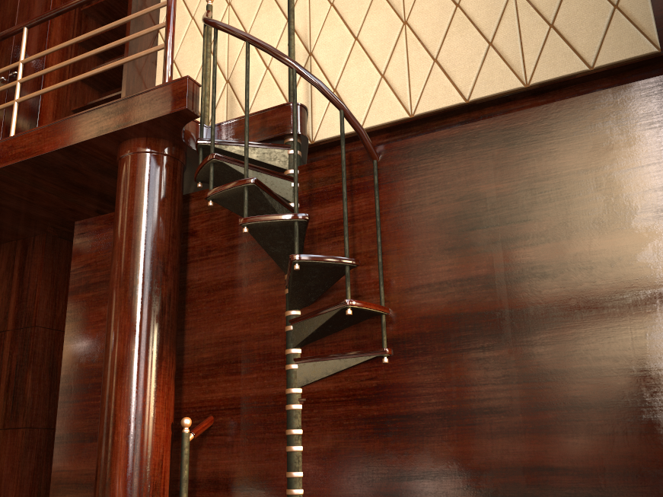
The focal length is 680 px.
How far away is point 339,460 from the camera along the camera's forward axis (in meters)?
2.68

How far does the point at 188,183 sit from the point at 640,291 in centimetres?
232

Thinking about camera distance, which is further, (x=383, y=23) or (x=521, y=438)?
(x=383, y=23)

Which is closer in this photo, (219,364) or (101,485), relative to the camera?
(101,485)

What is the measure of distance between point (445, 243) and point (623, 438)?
947 millimetres

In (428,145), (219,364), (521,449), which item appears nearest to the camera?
(521,449)

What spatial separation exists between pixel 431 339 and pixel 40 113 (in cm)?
315

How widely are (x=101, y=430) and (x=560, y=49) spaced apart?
2.74 meters

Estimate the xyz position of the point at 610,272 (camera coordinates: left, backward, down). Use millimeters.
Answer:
(-985, -2396, 83)

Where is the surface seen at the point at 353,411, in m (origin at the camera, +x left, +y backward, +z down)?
(-0.09, -2.70, 0.65)

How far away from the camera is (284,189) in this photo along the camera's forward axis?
121 inches

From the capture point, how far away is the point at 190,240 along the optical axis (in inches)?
131

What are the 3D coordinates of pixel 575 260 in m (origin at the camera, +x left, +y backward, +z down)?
(-0.89, -2.46, 0.04)

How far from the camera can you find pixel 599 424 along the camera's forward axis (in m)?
2.28

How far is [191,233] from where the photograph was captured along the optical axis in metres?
3.35

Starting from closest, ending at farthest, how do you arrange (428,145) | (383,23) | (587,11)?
1. (428,145)
2. (587,11)
3. (383,23)

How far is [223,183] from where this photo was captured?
3.06 metres

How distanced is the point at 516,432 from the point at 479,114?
1763mm

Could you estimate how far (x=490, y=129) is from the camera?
275cm

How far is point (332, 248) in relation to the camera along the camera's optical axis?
295 centimetres

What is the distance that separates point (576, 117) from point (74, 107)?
337 centimetres

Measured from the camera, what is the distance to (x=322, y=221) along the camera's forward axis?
118 inches

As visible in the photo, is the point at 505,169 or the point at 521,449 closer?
the point at 521,449
